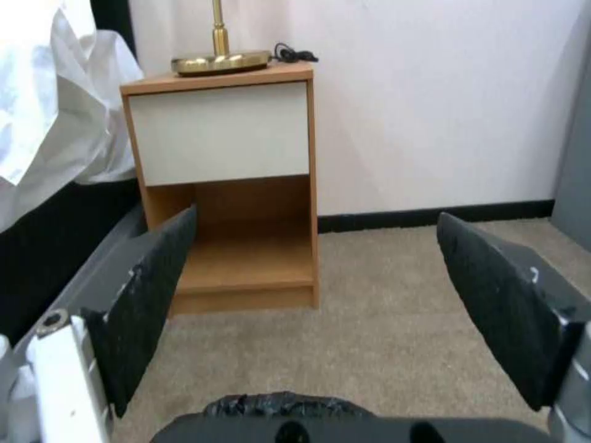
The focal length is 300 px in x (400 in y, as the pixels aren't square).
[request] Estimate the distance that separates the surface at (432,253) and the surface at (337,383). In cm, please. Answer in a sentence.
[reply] The distance is about 50.3 centimetres.
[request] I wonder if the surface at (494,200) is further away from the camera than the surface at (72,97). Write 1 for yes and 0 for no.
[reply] 1
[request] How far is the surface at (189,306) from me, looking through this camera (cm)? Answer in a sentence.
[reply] It's 79.3 centimetres away.
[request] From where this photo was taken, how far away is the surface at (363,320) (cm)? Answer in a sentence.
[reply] It's about 74.1 centimetres away.
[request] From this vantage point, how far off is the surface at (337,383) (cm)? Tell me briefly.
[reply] Maybe 60.9 centimetres.
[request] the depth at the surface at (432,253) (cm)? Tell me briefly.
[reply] 93.7 centimetres.
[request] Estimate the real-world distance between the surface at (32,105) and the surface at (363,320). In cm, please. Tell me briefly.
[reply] Close to 68.1 centimetres.
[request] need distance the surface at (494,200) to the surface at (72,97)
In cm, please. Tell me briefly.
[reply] Straight line: 118.1 centimetres.
